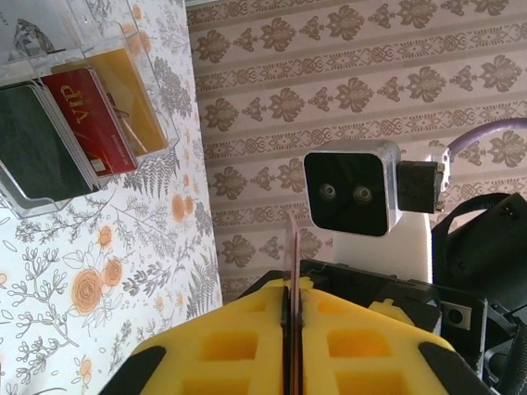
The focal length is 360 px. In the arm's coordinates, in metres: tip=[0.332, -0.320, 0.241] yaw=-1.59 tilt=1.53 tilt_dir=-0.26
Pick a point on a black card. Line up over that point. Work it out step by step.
Black card: pixel (23, 137)
Going straight down, the gripper lands: left of the image
Gap right in the image ≈ 0.012 m
Gap up in the image ≈ 0.151 m
Image right, in the arm's axes = (cos(yaw), sin(yaw)) = (cos(-1.59), sin(-1.59)) = (-0.019, -1.000)
Image up, in the arm's axes = (-sin(yaw), cos(yaw)) = (1.000, -0.019)
Move = gap right × image right + gap up × image up = 0.012 × (-0.019, -1.000) + 0.151 × (1.000, -0.019) = (0.151, -0.015) m
Target = tip + move = (0.332, -0.320) + (0.151, -0.015) = (0.483, -0.335) m
Distance to move = √(0.151² + (-0.015)²) = 0.152 m
Lined up to begin with (within 0.02 m)? 0.152 ≥ 0.02, so no
